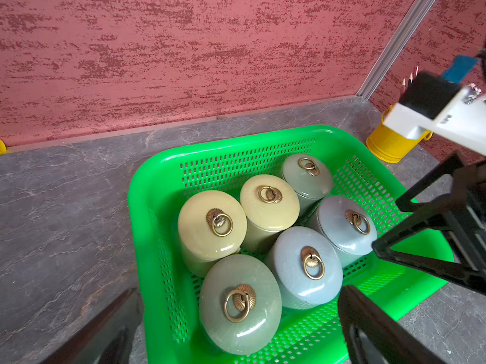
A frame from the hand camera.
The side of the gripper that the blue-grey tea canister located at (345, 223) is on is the right.
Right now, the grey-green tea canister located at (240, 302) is 0.105 metres from the gripper tips.
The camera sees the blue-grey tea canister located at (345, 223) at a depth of 0.266 metres.
